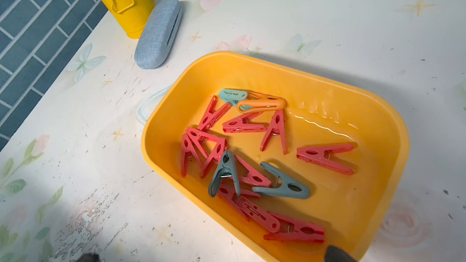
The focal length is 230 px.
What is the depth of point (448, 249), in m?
0.197
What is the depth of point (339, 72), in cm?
30.8
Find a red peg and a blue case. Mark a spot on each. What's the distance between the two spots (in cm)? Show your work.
Red peg: at (275, 129), depth ≈ 29.1 cm
Blue case: at (158, 37), depth ≈ 42.7 cm
Gap in the image plane ≈ 23.5 cm
Depth gap = 42.7 - 29.1 = 13.6 cm
Straight-line distance = sqrt(gap in the image plane^2 + depth gap^2) = sqrt(23.5^2 + 13.6^2) = 27.2 cm
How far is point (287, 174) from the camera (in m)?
0.268
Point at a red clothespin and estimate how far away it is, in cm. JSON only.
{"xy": [316, 155], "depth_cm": 25.7}
